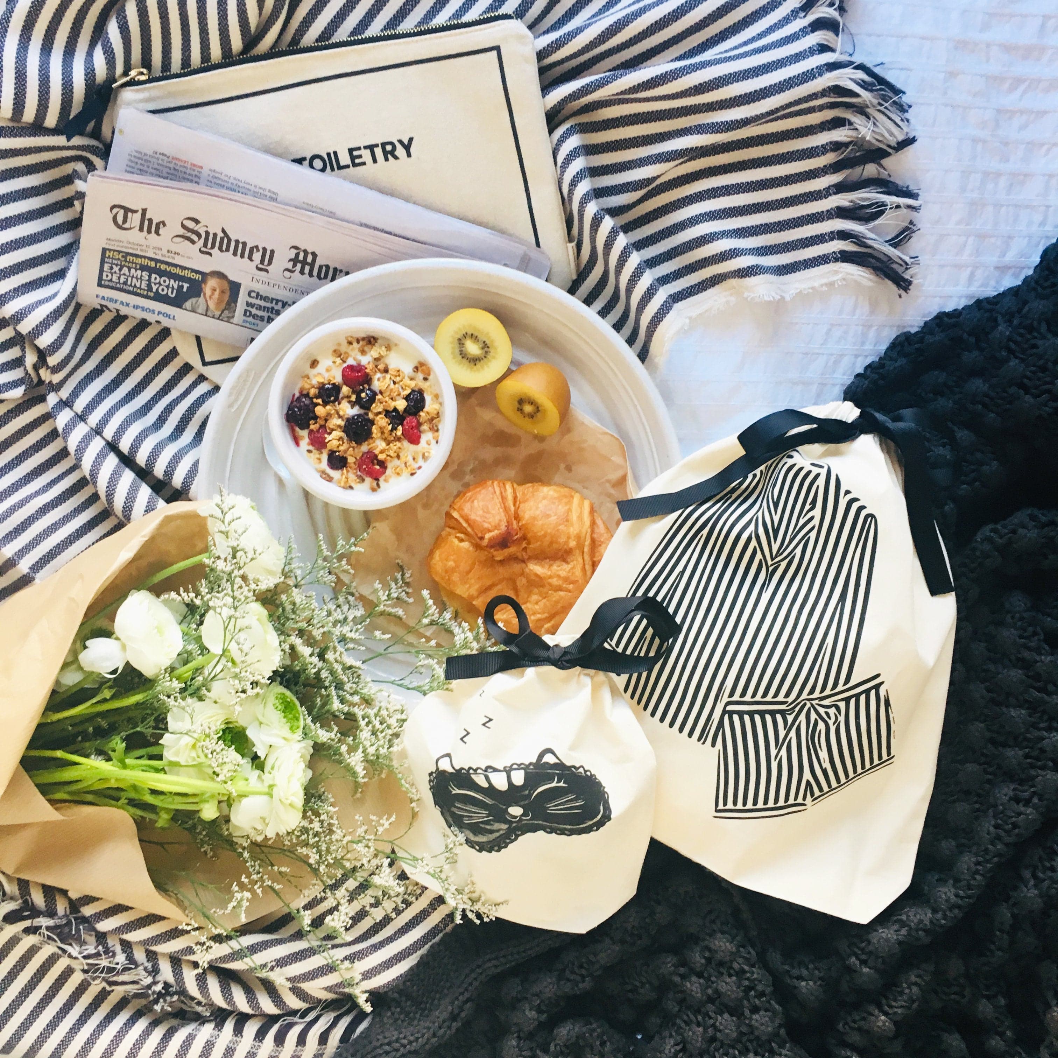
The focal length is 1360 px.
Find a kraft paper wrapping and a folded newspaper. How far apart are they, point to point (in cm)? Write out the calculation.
Kraft paper wrapping: at (502, 460), depth ≈ 90.7 cm
Folded newspaper: at (301, 189), depth ≈ 87.9 cm
Gap in the image plane ≈ 21.8 cm
Depth gap = 90.7 − 87.9 = 2.8 cm
Total distance = √(gap in the image plane² + depth gap²) = √(21.8² + 2.8²) = 22.0 cm
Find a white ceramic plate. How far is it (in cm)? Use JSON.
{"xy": [424, 311], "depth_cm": 89.8}
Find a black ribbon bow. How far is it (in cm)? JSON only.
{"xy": [826, 431], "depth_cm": 81.8}
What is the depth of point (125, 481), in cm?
88.8
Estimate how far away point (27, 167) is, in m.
0.873
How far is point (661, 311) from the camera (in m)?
0.898
